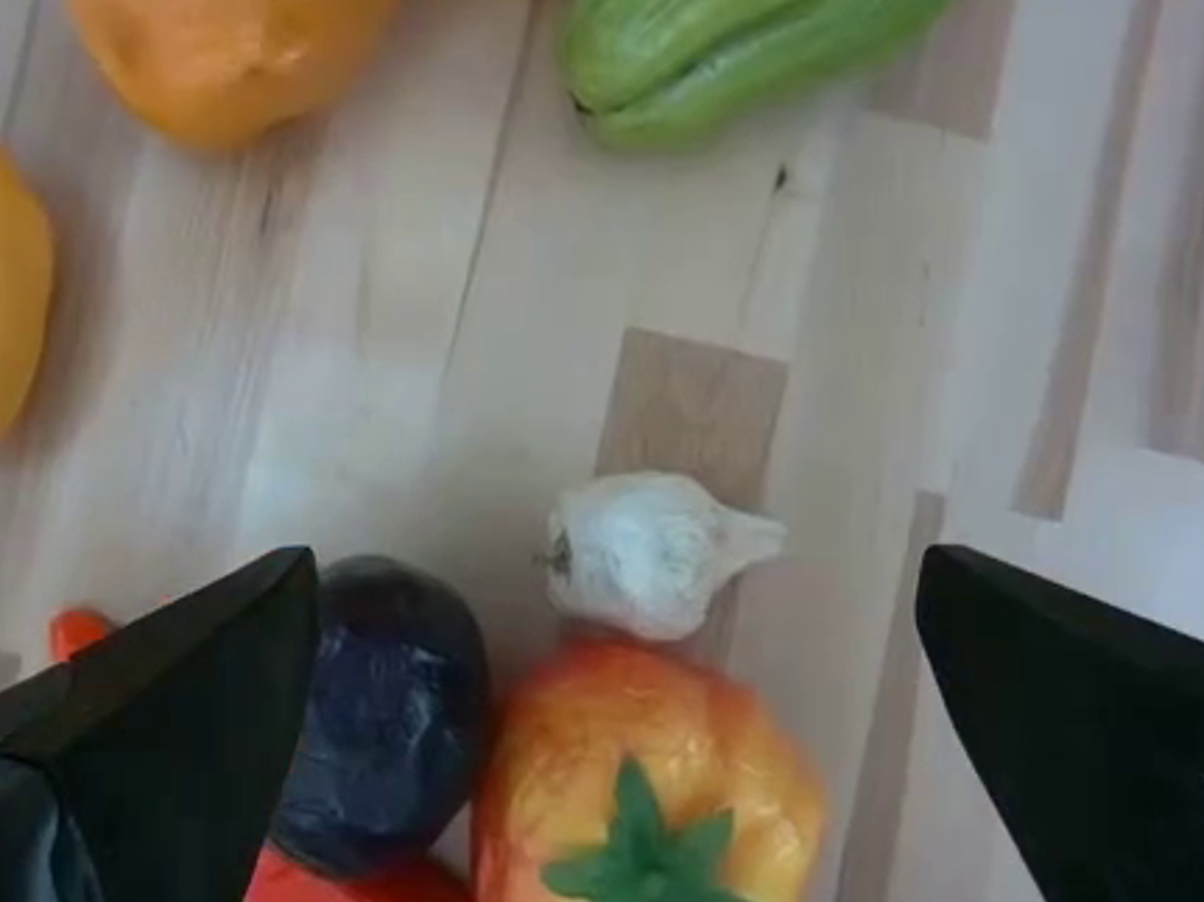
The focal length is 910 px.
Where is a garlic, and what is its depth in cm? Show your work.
Position in the image: (655, 551)
Edge pixels: (547, 521), (732, 577)
Size in pixels = √((732 − 547)² + (577 − 521)²) = 193 px
True size ≈ 4.7 cm
Distance = focal length × true size / size in pixels = 910 × 4.7 / 193 = 22.2 cm
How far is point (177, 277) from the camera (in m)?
0.230
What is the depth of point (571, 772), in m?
0.183
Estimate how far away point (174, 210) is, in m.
0.230
